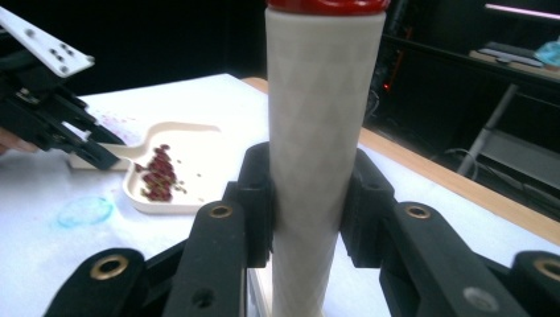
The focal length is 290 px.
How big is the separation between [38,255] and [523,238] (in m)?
0.511

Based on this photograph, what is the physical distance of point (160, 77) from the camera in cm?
118.9

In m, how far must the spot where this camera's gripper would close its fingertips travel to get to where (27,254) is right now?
0.274

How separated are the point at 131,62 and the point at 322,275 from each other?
47.11 inches

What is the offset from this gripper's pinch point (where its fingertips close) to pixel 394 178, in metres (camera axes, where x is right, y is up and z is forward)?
(0.157, -0.023, 0.302)

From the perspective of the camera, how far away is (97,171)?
34.6 cm

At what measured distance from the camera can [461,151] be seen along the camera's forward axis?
1.611 metres

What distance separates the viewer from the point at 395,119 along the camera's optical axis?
6.604 feet

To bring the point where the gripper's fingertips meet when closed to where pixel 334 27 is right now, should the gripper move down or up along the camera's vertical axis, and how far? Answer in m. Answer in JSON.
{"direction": "up", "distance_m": 0.033}

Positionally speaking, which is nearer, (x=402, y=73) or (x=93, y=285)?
(x=93, y=285)

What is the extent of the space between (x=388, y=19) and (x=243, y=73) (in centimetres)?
105.6

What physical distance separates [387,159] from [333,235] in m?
0.399

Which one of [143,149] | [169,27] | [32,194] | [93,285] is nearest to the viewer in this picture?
[93,285]

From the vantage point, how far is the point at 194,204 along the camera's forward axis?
30.4 centimetres

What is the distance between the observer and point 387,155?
19.88 inches

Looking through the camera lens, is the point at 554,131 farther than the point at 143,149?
Yes

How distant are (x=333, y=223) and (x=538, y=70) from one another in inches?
47.11

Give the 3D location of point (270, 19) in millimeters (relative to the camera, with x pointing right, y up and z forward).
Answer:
(-2, 30, 62)

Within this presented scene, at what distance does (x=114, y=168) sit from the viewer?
0.346 m

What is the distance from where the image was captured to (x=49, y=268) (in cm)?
23.8

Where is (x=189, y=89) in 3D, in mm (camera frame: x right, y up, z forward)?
(-184, 142, 587)

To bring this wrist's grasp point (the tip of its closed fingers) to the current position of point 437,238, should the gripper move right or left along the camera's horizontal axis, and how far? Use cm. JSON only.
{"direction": "right", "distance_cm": 2.5}

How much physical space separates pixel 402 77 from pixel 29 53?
1997 millimetres

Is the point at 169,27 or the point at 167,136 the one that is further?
the point at 169,27

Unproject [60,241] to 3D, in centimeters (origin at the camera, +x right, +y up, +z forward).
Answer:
(-20.0, -7.6, 26.0)

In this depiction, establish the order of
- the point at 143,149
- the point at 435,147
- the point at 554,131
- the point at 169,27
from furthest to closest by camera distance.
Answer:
the point at 435,147, the point at 554,131, the point at 169,27, the point at 143,149

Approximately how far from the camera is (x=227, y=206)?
7.3 cm
